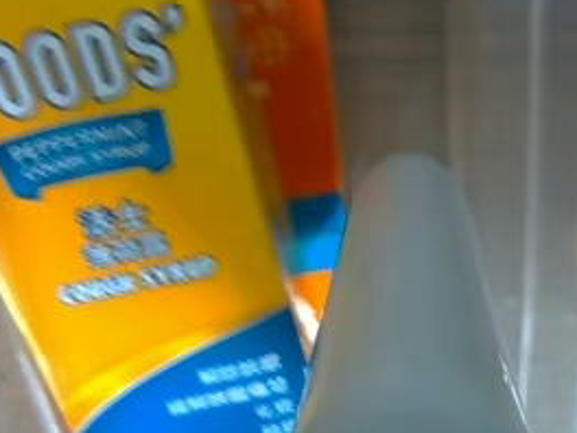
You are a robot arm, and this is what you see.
Which is closer to where the photo was taken from, the surface at <156, 191> or the surface at <573, 33>?
A: the surface at <573, 33> B: the surface at <156, 191>

B

depth of the surface at <534, 75>
A: 16.6 inches B: 4.4 inches C: 32.2 inches D: 8.5 inches

D

I need to know which is nearer the camera, the surface at <180, 110> or the surface at <398, 95>.
A: the surface at <398, 95> B: the surface at <180, 110>

B

From this vantage point, how far off is the surface at <455, 57>?
A: 8.5 inches B: 15.4 inches

A

Judge whether the surface at <490, 112> lies more than 4 inches away from the camera.
A: No B: Yes

B

For the log: distance between the surface at <156, 191> and the surface at <398, 95>?
A: 4.1 inches B: 7.3 inches

A

